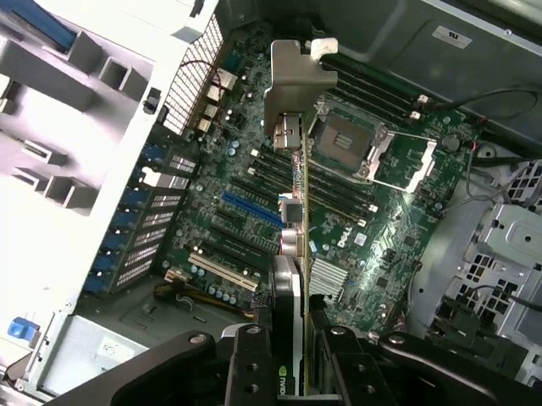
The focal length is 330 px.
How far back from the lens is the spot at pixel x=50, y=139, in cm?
I'd estimate 41.3 centimeters.
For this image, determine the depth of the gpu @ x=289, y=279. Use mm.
Roughly 140 millimeters.
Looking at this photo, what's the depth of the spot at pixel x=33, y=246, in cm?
Close to 42.5 centimeters.
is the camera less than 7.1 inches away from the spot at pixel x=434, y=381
yep
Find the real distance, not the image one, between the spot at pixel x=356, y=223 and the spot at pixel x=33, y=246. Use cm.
About 41.0 centimeters apart.
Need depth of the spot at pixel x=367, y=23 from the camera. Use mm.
About 317 millimeters from the camera.
